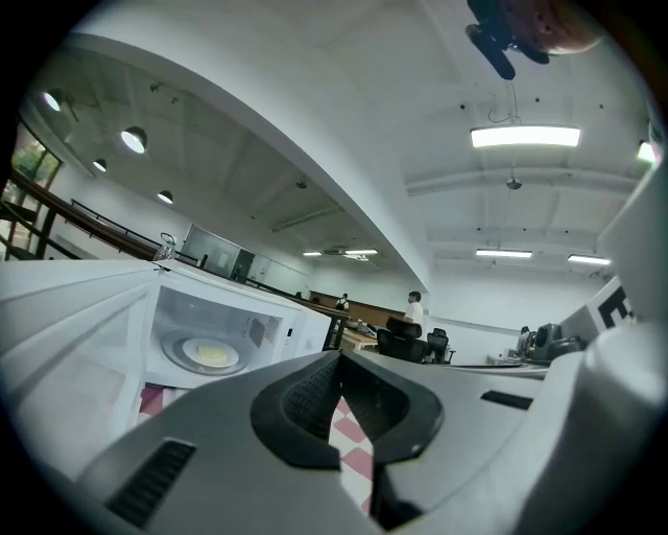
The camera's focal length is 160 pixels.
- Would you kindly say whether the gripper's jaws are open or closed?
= The gripper's jaws are open.
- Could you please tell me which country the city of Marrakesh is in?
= Morocco
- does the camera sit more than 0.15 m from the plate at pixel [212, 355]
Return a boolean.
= true
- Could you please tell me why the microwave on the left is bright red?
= It's actually white, not red.
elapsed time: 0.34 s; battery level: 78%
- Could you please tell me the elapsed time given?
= 0.34 s
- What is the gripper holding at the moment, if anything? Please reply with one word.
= Nothing
